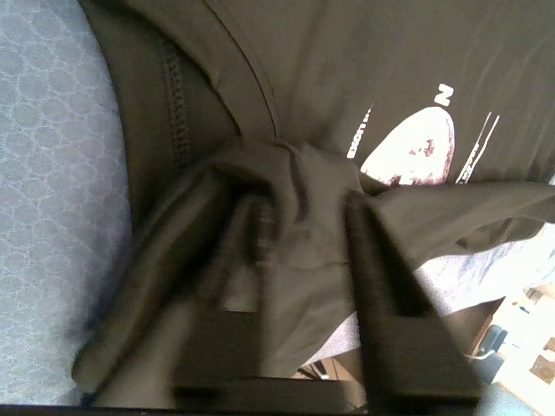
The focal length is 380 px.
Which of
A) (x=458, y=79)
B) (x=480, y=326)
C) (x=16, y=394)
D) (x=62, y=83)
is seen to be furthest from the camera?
(x=480, y=326)

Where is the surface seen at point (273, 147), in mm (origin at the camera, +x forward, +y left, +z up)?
(155, 2, 25)

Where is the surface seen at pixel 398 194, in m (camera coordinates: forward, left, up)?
(0.256, -0.081, 0.009)

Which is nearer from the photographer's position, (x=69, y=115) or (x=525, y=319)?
(x=69, y=115)

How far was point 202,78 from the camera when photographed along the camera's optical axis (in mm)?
137

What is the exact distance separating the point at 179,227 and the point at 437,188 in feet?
0.729

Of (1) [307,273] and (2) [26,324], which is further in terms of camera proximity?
(1) [307,273]

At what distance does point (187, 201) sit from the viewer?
135 mm

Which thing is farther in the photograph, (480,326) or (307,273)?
(480,326)

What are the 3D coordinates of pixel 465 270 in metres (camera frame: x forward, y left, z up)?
(0.481, -0.239, -0.080)

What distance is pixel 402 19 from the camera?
18.8 centimetres

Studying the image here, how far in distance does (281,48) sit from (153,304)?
0.112 meters

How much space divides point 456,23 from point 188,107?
17.2cm

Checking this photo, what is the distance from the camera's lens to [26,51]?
103 mm

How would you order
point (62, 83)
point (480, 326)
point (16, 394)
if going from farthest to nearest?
point (480, 326)
point (16, 394)
point (62, 83)

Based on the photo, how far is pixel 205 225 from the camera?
140mm

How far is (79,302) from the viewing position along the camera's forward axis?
14.9 centimetres

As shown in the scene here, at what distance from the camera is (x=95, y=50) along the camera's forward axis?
11.4 cm

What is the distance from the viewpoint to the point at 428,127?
0.838ft

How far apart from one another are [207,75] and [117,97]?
0.108 ft

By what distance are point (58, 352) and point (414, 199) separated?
228 mm

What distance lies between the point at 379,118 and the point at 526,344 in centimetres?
143.4

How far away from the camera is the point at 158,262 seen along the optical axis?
133 millimetres
